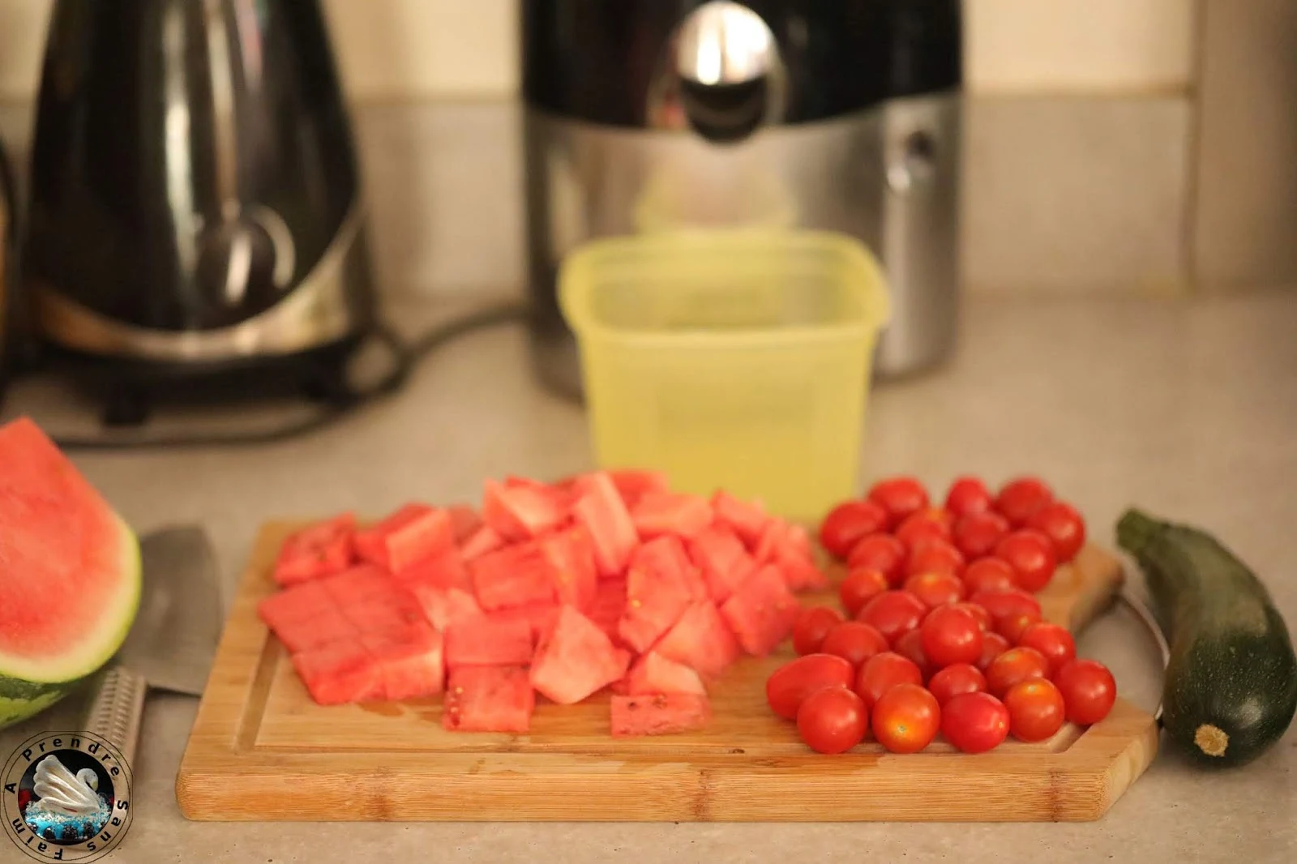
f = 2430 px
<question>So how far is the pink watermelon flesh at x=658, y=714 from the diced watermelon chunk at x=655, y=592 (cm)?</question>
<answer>5.3cm.</answer>
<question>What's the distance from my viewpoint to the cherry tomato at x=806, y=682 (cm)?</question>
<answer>81.0cm.</answer>
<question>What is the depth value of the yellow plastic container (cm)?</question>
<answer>93.2cm.</answer>
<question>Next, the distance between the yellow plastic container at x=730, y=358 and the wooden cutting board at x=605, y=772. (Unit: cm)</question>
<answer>20.3cm.</answer>
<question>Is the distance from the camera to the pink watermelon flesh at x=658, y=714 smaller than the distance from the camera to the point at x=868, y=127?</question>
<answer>Yes.</answer>
